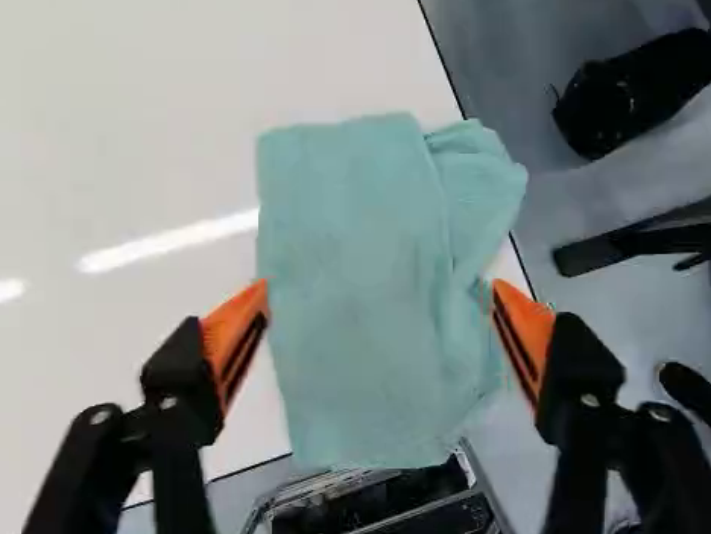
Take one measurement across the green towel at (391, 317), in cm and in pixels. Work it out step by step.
Physical size ≈ 24.3 cm
Endpoints: (391, 114), (391, 466)
Apparent size = 466 - 114 = 352 px
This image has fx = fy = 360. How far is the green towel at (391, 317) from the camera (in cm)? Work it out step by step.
Depth = focal length · physical size / apparent size = 360 · 24.3 / 352 = 24.9 cm
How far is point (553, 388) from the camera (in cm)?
9.4
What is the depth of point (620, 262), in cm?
103.9
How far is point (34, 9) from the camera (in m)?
0.310
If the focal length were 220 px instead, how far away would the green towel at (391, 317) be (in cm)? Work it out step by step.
Depth = focal length · physical size / apparent size = 220 · 24.3 / 352 = 15.2 cm
